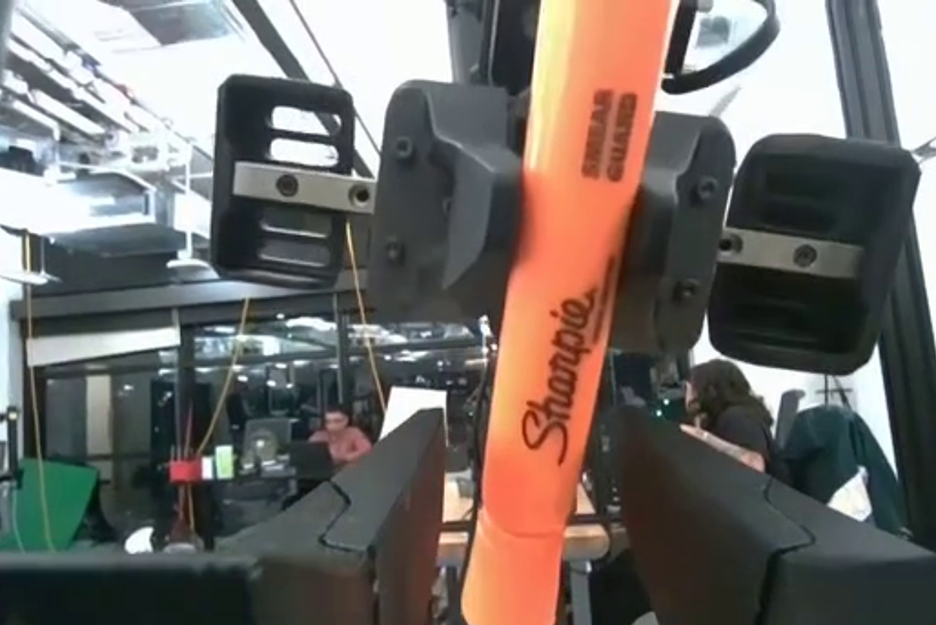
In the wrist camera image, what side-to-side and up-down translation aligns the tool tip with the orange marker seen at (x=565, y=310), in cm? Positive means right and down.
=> (+0.3, -2.8)
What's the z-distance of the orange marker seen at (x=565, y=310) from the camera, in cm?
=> 8.9
